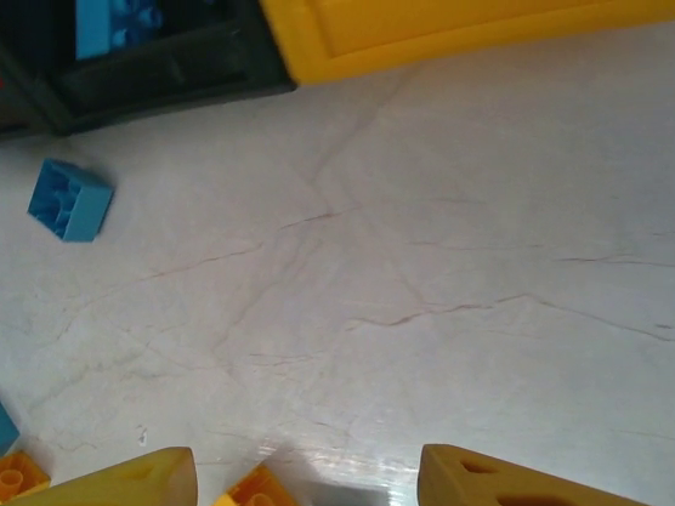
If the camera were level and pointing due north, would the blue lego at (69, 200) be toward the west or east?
West.
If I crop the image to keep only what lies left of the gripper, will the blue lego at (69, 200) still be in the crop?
Yes.
